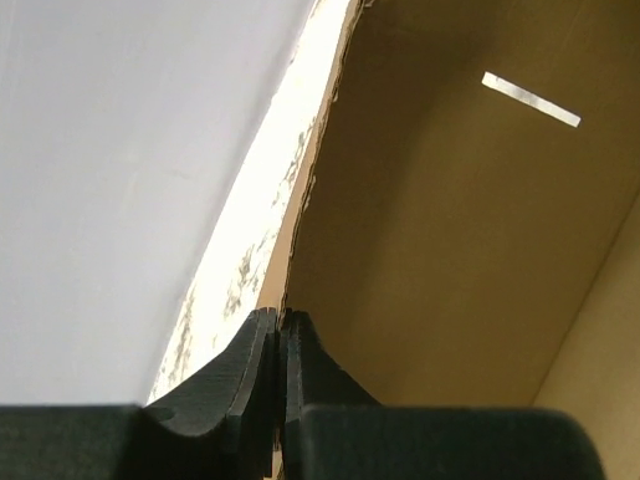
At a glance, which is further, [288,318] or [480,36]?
[480,36]

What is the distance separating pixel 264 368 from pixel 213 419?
0.101 ft

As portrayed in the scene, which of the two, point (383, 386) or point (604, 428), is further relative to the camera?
point (604, 428)

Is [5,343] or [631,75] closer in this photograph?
[631,75]

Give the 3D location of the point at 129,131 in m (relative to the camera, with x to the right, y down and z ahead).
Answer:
(-0.184, -0.105, 0.467)

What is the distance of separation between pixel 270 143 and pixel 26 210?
0.25 metres

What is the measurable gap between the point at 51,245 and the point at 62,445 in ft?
1.73

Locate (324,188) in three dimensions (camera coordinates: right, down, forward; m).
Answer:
(0.002, -0.018, 0.174)

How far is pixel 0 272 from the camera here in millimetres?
478

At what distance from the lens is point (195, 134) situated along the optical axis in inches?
19.86

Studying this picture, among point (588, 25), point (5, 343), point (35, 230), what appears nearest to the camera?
point (588, 25)

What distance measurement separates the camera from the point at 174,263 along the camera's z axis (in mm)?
584

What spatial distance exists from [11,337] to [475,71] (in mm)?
552

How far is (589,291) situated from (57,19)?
0.43 metres

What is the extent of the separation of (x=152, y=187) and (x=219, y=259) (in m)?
0.11

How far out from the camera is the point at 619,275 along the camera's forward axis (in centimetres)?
25.3

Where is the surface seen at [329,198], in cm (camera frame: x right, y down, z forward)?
(0.3, -1.5, 17.7)

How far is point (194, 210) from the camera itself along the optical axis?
1.824 ft

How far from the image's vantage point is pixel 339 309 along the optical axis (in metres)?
0.19

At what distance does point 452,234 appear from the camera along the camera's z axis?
210 mm

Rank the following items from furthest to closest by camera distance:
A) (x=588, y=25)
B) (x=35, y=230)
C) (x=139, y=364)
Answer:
1. (x=139, y=364)
2. (x=35, y=230)
3. (x=588, y=25)

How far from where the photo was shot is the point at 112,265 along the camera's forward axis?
54.0 centimetres

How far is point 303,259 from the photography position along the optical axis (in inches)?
7.01
